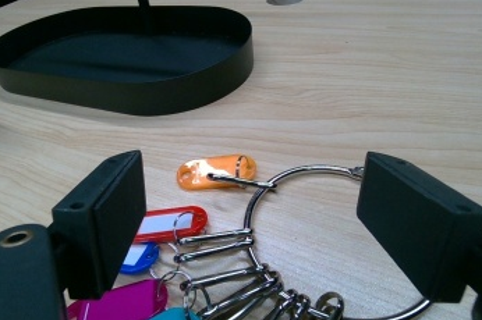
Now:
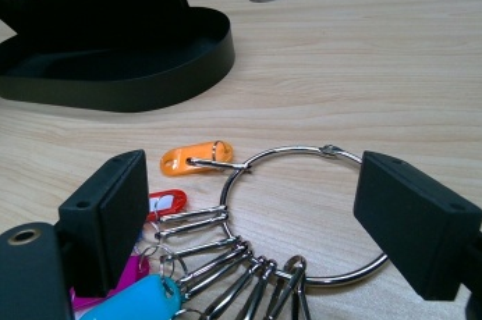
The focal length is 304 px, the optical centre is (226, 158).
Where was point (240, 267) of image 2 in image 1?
[267, 300]
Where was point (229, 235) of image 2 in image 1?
[255, 263]
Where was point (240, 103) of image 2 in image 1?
[261, 113]
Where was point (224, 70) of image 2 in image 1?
[244, 76]
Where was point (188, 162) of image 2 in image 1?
[210, 177]
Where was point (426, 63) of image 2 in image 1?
[458, 81]
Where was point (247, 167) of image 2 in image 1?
[272, 186]
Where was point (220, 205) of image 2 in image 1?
[245, 227]
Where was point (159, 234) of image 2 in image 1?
[179, 258]
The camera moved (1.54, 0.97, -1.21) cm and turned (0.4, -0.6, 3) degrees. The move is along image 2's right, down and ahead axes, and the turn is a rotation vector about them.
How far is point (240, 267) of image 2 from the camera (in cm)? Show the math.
Match in image 1: (267, 300)
Lens distortion: small
With the camera's turn undone = (267, 300) rotated by (-0.4, 0.6, -3) degrees = (278, 300)
Disparity in x = 278 − 240 = 38 px
Pixels from centre = 278 − 226 = 52 px
Depth = (focal length × move right − pixels from centre × move ahead) ÷ disparity = (304 × 1.54 − 52 × (-1.21)) ÷ 38 = (468.16 − (-62.92)) ÷ 38 = 531.08 ÷ 38 = 14.0 cm
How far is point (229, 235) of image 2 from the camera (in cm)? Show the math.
Match in image 1: (255, 263)
Lens distortion: small
With the camera's turn undone = (255, 263) rotated by (-0.4, 0.6, -3) degrees = (264, 264)
Disparity in x = 264 − 229 = 35 px
Pixels from centre = 264 − 226 = 38 px
Depth = (focal length × move right − pixels from centre × move ahead) ÷ disparity = (304 × 1.54 − 38 × (-1.21)) ÷ 35 = (468.16 − (-45.98)) ÷ 35 = 514.14 ÷ 35 = 14.7 cm
